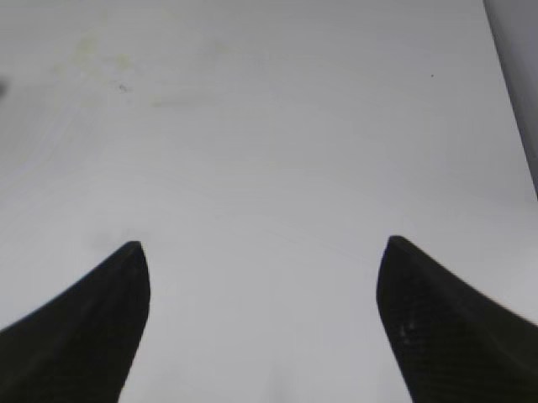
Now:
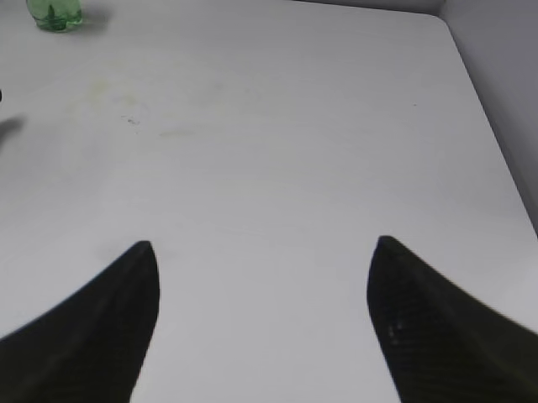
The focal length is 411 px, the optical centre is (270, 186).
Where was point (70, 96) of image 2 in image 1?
[54, 56]
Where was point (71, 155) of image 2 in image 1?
[57, 126]
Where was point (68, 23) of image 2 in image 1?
out of view
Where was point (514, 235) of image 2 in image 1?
[525, 228]
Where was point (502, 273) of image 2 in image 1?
[508, 269]
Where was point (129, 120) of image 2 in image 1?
[119, 86]
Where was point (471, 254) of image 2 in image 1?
[477, 249]
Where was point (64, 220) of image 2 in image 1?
[50, 200]
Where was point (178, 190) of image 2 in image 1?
[172, 169]
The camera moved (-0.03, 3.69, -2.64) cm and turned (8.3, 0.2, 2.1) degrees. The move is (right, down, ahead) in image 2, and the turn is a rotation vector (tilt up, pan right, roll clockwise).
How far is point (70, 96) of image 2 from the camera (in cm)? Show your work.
Match in image 1: (54, 56)
Lens distortion: small
With the camera's turn undone = (54, 56) rotated by (-8.3, -0.2, -2.1) degrees = (56, 127)
Parallax in y = 127 - 96 = 31 px
Pixels from centre = 127 - 186 = -59 px
Depth = (focal length * move down - pixels from centre * move ahead) / parallax = (411 * 3.69 - (-59) * (-2.64)) / 31 = (1516.59 - 155.76) / 31 = 1360.83 / 31 = 43.9 cm
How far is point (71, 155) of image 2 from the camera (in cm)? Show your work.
Match in image 1: (57, 126)
Lens distortion: small
With the camera's turn undone = (57, 126) rotated by (-8.3, -0.2, -2.1) degrees = (56, 194)
Parallax in y = 194 - 155 = 39 px
Pixels from centre = 194 - 186 = 8 px
Depth = (focal length * move down - pixels from centre * move ahead) / parallax = (411 * 3.69 - 8 * (-2.64)) / 39 = (1516.59 - (-21.12)) / 39 = 1537.71 / 39 = 39.4 cm
